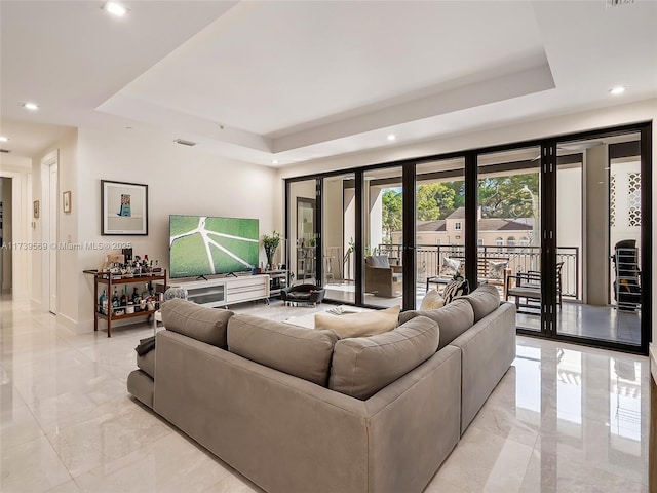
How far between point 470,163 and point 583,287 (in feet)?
6.59

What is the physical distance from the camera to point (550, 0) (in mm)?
2016

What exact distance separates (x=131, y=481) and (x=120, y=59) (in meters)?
2.81

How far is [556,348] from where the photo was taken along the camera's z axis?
3.83m

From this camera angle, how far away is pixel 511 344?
3.14 metres

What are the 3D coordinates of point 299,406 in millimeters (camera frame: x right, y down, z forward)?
(-119, 647, 1438)

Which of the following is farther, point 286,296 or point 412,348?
point 286,296

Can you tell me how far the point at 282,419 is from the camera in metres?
1.50

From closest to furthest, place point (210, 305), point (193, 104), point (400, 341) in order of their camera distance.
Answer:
point (400, 341), point (193, 104), point (210, 305)

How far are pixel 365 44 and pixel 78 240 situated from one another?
4.04 meters

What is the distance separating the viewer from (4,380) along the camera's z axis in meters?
2.96

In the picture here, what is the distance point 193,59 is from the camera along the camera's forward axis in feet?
10.2

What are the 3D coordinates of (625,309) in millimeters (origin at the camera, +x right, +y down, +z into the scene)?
(3215, 683, 3842)

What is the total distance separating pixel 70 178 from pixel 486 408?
17.3 feet

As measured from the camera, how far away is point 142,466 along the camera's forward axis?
1.85m

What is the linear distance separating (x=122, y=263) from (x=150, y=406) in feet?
8.86

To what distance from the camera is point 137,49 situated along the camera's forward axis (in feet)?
8.39

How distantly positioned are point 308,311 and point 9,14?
4589 mm

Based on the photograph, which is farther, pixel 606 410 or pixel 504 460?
pixel 606 410

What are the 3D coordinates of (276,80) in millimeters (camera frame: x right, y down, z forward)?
(-518, -1658, 3551)

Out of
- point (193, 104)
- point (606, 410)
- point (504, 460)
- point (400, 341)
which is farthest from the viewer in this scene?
point (193, 104)

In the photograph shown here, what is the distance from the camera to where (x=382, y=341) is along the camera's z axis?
153cm

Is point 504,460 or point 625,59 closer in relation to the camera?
point 504,460
